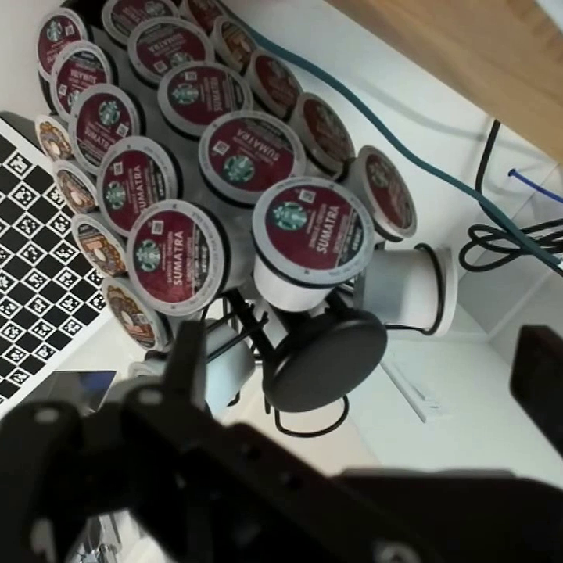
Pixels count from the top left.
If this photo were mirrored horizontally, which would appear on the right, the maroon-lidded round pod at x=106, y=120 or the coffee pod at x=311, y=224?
the maroon-lidded round pod
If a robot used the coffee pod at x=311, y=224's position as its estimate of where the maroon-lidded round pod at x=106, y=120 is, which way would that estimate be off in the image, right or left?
right
